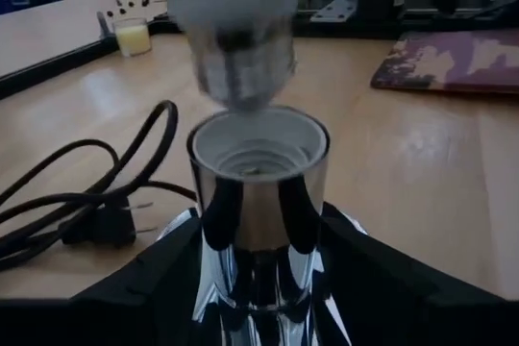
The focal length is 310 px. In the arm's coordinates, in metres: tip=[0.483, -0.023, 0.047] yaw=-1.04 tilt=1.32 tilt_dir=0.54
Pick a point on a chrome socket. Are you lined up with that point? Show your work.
Chrome socket: pixel (257, 207)
Spot straight below the gripper: (259, 230)
Error right in the picture: about -0.002 m
Error up in the picture: about -0.019 m, ignoring height (the point only appears above the landing spot because of the viewpoint)
Picture right, in the arm's axes = (cos(yaw), sin(yaw)) = (cos(-1.04), sin(-1.04)) = (0.506, -0.862)
Picture up, in the arm's axes = (-sin(yaw), cos(yaw)) = (0.862, 0.506)
Move = error right * picture right + error up * picture up = -0.002 * (0.506, -0.862) + (-0.019) * (0.862, 0.506) = (-0.017, -0.008) m
Goal = tip + move = (0.483, -0.023) + (-0.017, -0.008) = (0.466, -0.031) m
Distance to move = sqrt((-0.017)^2 + (-0.008)^2) = 0.019 m
Lined up (within 0.02 m)? 0.019 < 0.02, so yes
